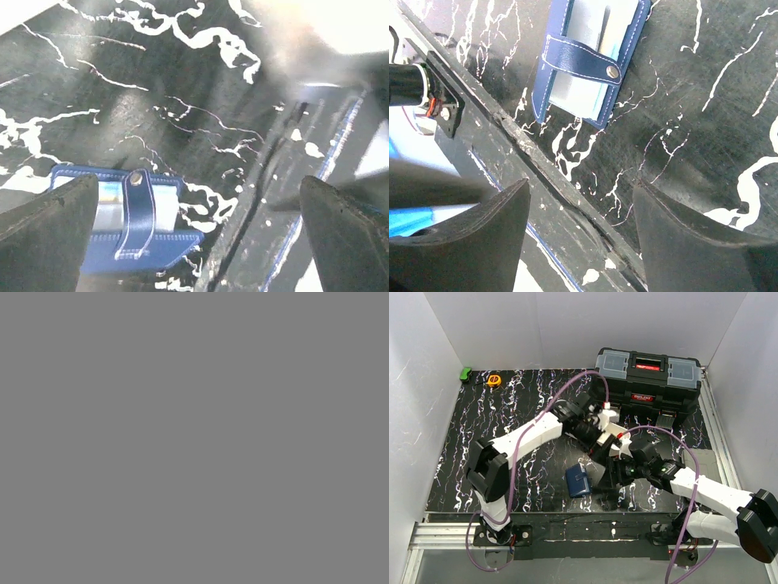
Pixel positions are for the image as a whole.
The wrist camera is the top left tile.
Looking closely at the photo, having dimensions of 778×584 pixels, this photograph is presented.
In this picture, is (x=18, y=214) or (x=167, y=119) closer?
(x=18, y=214)

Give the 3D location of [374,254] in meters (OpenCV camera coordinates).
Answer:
(0.045, 0.027, 0.085)

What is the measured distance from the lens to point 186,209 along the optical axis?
0.310 meters

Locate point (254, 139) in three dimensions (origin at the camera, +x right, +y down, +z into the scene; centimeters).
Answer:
(5.7, -0.6, 32.1)

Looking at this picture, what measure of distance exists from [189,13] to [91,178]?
0.162 meters

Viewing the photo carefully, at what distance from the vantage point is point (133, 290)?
31.1cm

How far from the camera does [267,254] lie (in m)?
0.382

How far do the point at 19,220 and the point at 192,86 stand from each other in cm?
19.9

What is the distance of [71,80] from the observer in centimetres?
23.3

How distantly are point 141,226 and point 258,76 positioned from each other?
16.4 cm

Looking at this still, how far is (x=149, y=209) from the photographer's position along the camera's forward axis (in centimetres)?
23.1

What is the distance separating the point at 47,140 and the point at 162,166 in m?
0.090

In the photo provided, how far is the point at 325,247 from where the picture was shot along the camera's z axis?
118 mm

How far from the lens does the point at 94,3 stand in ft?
0.735

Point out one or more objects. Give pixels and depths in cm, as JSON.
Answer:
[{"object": "card holder", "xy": [125, 220], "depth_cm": 22.4}]

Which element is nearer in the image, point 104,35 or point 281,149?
point 104,35

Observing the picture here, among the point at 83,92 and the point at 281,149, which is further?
the point at 281,149

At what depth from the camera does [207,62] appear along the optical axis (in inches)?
10.81
